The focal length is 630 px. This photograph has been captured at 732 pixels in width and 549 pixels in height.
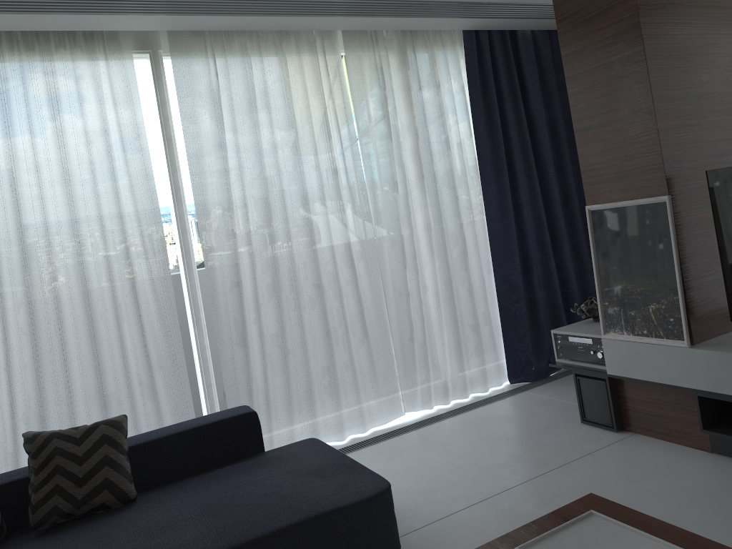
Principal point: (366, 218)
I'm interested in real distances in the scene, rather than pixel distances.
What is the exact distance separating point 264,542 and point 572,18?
2.79 m

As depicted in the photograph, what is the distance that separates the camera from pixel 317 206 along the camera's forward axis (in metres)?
3.96

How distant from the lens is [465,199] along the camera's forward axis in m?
4.47

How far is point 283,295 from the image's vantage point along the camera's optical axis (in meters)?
3.79

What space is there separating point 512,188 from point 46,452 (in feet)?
11.1

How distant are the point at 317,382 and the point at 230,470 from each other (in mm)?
1147

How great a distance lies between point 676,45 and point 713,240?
954 mm

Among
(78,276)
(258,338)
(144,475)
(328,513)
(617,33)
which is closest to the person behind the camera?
(328,513)

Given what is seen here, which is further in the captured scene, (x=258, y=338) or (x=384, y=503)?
(x=258, y=338)

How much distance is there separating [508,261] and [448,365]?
2.87 feet

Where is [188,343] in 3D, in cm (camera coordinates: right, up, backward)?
(-103, -73, -367)

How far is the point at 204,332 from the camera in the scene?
145 inches

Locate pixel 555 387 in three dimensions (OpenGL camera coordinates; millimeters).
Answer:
(1282, -1146, -4264)

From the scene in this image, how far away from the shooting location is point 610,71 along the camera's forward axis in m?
3.10

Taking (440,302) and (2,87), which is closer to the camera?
(2,87)

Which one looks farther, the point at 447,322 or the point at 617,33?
the point at 447,322

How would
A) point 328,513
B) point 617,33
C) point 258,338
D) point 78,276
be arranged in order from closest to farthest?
point 328,513 < point 617,33 < point 78,276 < point 258,338

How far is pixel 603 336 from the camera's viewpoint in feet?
10.9

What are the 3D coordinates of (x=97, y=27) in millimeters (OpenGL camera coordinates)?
(-1417, 1006, -3332)

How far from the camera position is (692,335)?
2.91 meters

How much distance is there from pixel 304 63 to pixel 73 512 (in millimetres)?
2727

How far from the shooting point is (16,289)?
323cm

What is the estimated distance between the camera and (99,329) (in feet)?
11.0
